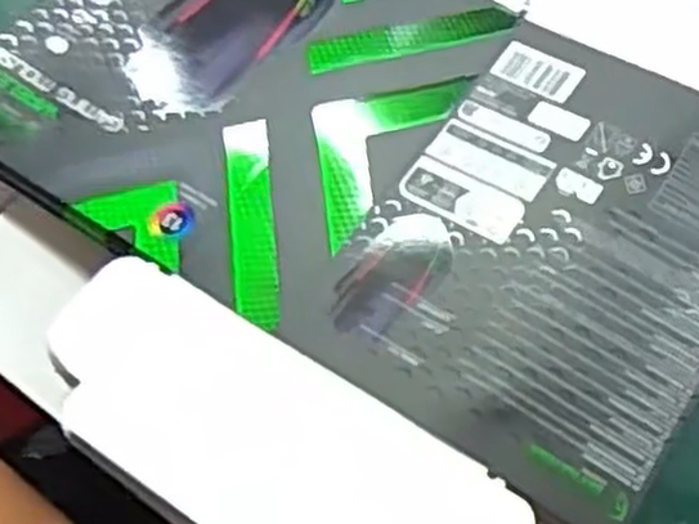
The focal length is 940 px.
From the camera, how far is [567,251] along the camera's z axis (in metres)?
0.37

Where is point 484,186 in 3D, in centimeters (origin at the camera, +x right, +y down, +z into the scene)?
(5.8, -3.2, 39.1)

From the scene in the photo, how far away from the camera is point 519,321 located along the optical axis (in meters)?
0.36

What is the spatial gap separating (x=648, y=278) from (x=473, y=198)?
0.266 feet

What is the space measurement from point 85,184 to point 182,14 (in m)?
0.10

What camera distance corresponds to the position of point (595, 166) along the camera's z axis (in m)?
0.38

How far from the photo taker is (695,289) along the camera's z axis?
1.140ft

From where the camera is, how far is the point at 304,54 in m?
0.45

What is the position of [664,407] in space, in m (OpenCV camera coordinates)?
(0.115, 0.054, 0.332)

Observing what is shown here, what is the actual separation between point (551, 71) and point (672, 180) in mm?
79

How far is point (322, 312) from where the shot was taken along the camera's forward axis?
0.39m

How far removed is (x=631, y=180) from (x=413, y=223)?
0.304ft

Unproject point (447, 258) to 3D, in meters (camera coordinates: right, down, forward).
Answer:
(0.041, -0.002, 0.385)

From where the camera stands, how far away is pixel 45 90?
1.560 feet

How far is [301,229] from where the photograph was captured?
0.41 metres

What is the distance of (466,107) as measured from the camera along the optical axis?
0.41 meters

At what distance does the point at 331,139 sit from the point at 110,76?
0.12 meters

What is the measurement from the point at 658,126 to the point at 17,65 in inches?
11.84
